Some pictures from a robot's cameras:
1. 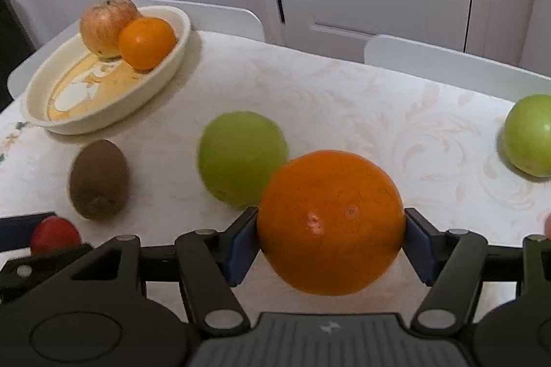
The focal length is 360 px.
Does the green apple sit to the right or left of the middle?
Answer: right
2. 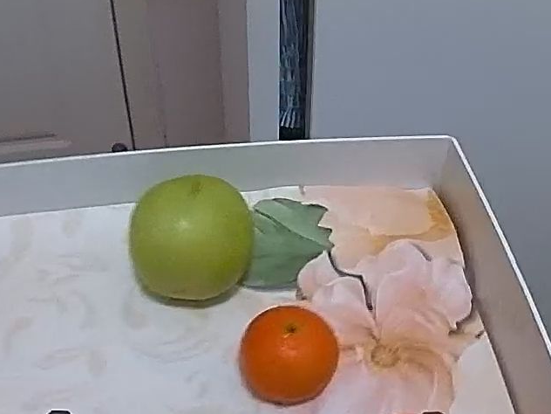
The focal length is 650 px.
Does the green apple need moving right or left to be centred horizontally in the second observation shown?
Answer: right
